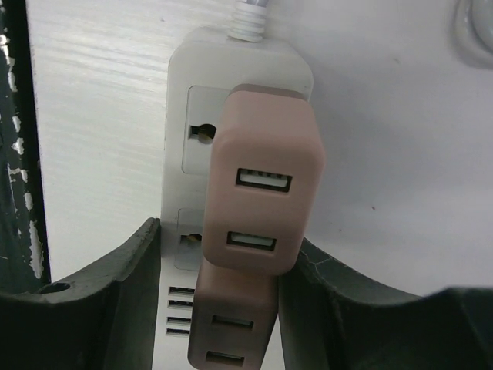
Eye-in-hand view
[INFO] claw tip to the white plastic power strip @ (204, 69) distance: 6.9 centimetres
